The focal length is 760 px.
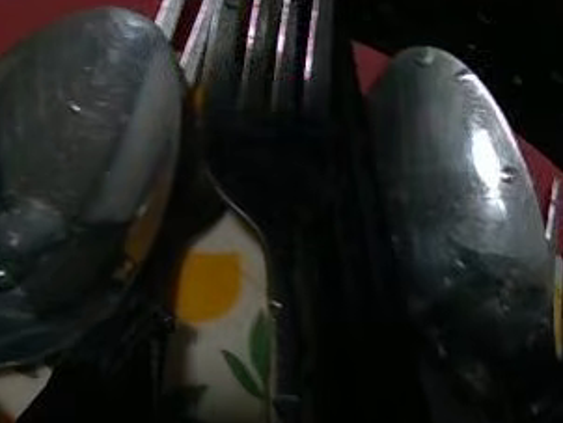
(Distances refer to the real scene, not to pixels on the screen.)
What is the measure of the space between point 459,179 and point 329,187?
28 mm

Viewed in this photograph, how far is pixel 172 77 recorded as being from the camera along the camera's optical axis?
0.432 feet

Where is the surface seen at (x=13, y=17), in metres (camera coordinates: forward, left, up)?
(0.141, 0.049, 0.035)

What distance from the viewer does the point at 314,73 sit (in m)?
0.146

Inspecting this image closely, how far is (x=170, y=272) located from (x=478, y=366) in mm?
53

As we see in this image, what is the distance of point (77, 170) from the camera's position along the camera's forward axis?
4.74 inches

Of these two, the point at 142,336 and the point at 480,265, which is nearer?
the point at 142,336

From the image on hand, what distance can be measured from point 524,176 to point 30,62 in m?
0.090

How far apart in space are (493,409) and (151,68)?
0.261 feet

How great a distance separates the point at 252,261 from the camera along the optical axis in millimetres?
129

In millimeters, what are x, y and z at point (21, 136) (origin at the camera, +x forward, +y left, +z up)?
(122, 41, 12)

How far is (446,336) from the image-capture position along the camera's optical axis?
0.419 feet

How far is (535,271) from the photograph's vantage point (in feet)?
0.437

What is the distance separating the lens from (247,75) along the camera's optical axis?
146 millimetres

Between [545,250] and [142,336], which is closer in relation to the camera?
[142,336]

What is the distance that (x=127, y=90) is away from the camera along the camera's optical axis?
12.7 cm

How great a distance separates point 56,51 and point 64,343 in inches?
1.93

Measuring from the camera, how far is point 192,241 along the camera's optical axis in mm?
131

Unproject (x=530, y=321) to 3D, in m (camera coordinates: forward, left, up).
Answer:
(0.128, -0.043, -0.019)
